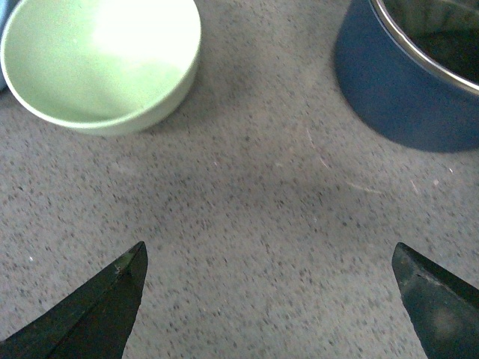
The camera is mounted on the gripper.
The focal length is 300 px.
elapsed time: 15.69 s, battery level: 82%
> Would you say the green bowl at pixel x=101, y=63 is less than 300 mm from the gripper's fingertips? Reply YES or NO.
YES
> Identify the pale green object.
It is a round, smooth container that looks like a bowl or cup.
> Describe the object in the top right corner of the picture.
It is a dark blue, round container that looks like a cup or bowl.
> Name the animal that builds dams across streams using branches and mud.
The beaver
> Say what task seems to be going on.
Picking up or moving dishes
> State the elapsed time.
15.69 s
